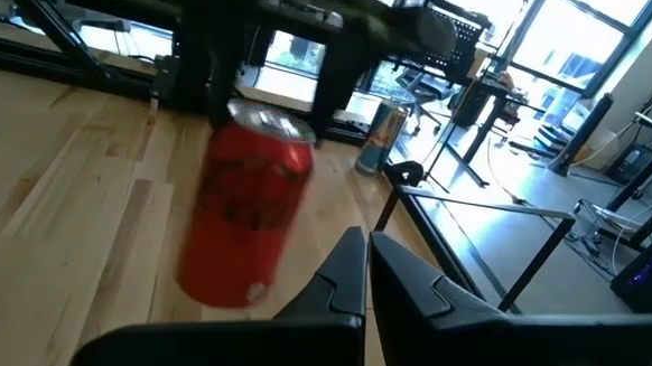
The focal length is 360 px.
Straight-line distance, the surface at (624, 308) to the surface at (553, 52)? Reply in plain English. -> The distance from the surface at (624, 308) to the surface at (553, 52) is 304 cm.
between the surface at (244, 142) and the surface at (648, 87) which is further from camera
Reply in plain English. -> Between the surface at (648, 87) and the surface at (244, 142), the one that lies farther from the camera is the surface at (648, 87).
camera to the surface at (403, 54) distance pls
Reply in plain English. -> The surface at (403, 54) is at a depth of 22 cm.
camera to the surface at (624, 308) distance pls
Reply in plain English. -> The range from the camera to the surface at (624, 308) is 223 cm.
